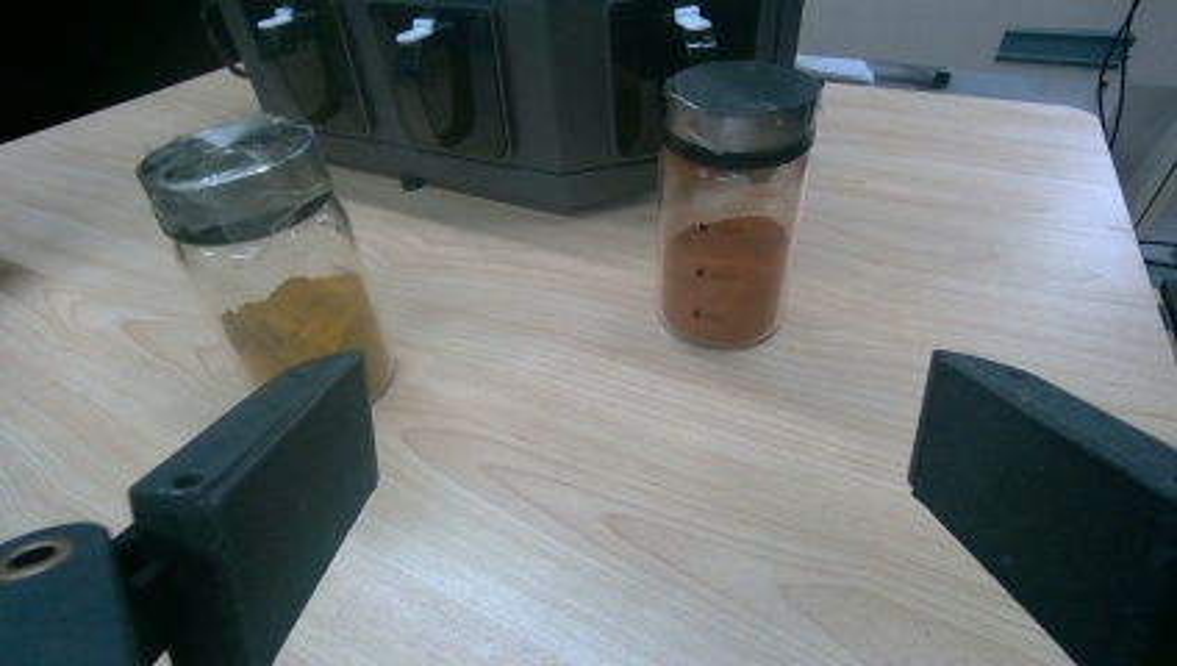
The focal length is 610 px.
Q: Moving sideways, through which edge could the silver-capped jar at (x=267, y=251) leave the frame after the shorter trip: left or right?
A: left
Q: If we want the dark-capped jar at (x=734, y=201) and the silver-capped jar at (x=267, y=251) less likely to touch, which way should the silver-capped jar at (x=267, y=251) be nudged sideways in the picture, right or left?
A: left
